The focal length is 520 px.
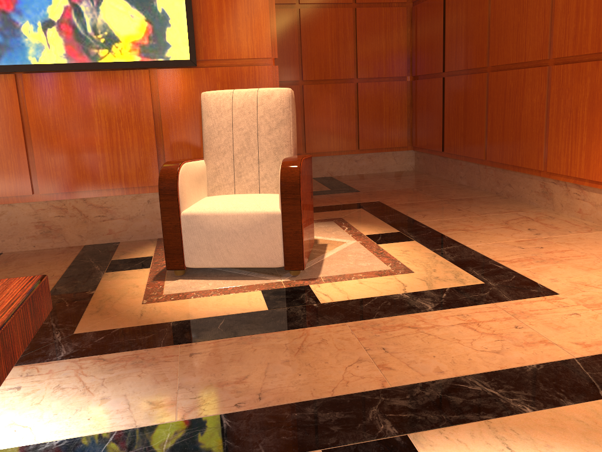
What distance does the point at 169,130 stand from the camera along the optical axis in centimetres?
343

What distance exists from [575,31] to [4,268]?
386 centimetres

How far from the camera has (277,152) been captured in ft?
9.74

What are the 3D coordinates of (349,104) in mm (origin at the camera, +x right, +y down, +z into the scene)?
(547, -1135, 5879)

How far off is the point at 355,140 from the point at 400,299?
12.7 ft

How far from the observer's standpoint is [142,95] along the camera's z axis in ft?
11.0

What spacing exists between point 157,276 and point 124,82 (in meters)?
1.33

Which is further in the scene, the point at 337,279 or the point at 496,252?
the point at 496,252

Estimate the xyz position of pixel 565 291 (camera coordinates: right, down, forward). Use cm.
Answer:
(118, 39, 232)

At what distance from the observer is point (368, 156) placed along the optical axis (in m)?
6.09

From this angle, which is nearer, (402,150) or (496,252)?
(496,252)

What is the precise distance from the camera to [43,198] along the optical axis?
3.37m

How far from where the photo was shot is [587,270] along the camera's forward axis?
2580mm

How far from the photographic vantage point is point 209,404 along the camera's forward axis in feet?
5.18

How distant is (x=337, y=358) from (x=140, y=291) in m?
1.19

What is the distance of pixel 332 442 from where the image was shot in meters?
1.38

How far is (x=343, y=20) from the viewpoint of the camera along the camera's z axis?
5.69 m

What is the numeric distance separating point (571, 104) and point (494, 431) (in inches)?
110

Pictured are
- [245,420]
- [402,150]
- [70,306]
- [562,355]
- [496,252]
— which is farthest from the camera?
[402,150]

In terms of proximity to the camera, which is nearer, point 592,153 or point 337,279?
point 337,279

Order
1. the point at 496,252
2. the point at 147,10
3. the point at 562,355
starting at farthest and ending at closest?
the point at 147,10, the point at 496,252, the point at 562,355

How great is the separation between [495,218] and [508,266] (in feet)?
3.54

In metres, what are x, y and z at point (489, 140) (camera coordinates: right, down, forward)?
(1.64, -0.56, 4.52)
